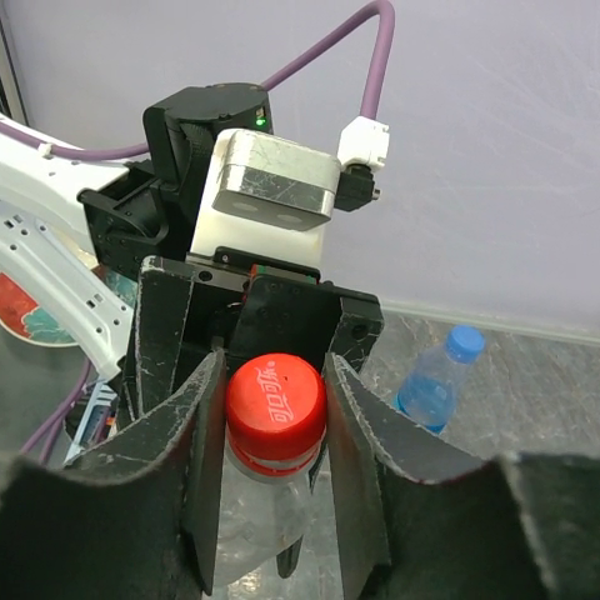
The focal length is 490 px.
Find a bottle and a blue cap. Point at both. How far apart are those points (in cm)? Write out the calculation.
Bottle: pixel (426, 399), depth ≈ 50.5 cm
Blue cap: pixel (465, 343), depth ≈ 45.1 cm
Offset across the image ≈ 6.6 cm
Depth offset = 50.5 − 45.1 = 5.4 cm
Straight-line distance = √(offset across the image² + depth offset²) = √(6.6² + 5.4²) = 8.5 cm
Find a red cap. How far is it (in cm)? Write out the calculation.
Location: (276, 390)
Edges: (276, 354), (276, 460)
Size in the image = 460 − 354 = 106 px
True size ≈ 2.9 cm
Depth = focal length × true size ÷ size in the image = 490 × 2.9 ÷ 106 = 13.4 cm
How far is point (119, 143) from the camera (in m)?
0.675
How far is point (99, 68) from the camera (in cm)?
60.2
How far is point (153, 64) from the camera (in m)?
0.592
